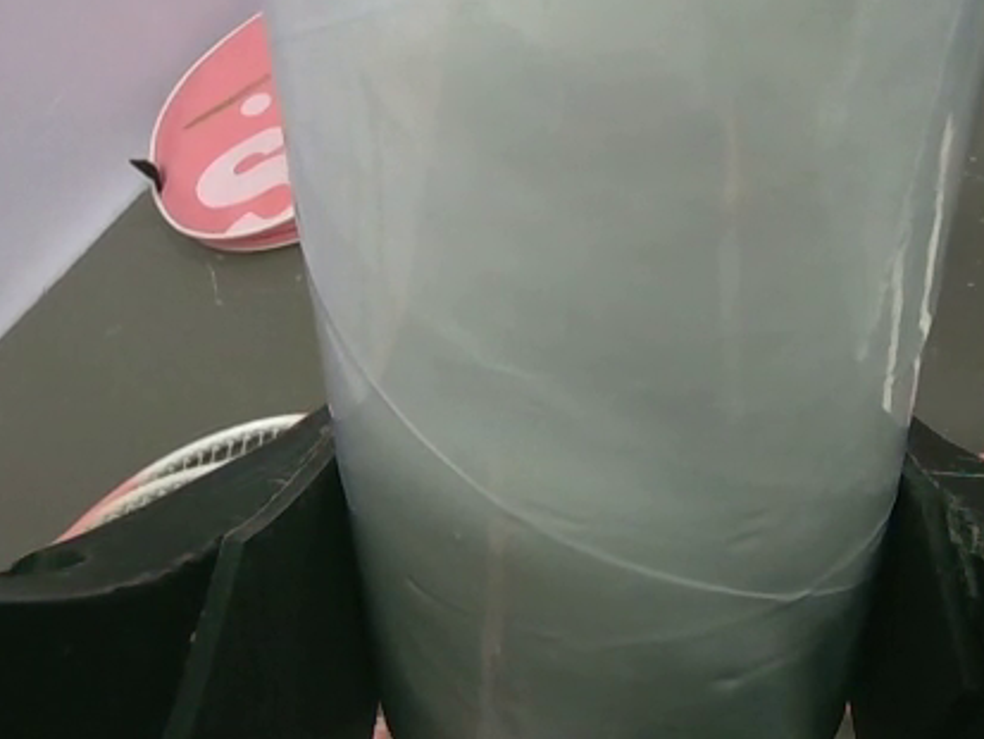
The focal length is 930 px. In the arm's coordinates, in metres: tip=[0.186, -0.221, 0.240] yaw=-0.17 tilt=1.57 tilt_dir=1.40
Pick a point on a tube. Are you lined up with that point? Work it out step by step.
Tube: pixel (623, 172)
Spot straight below the gripper: (852, 731)
Gap right in the picture ≈ 0.029 m, after correcting for the viewing angle (in raw pixels, the point is left of the landing spot)
Gap up in the picture ≈ -0.034 m, after correcting for the viewing angle (in raw pixels, the point is above the landing spot)
Picture right, in the arm's axes = (cos(yaw), sin(yaw)) = (cos(-0.17), sin(-0.17)) = (0.986, -0.169)
Picture up, in the arm's axes = (-sin(yaw), cos(yaw)) = (0.169, 0.986)
Move = gap right × picture right + gap up × picture up = 0.029 × (0.986, -0.169) + (-0.034) × (0.169, 0.986) = (0.023, -0.038) m
New position = tip + move = (0.186, -0.221) + (0.023, -0.038) = (0.209, -0.259) m
Distance to move = √(0.023² + (-0.038)²) = 0.044 m
Lined up (within 0.02 m)? 0.044 ≥ 0.02, so no
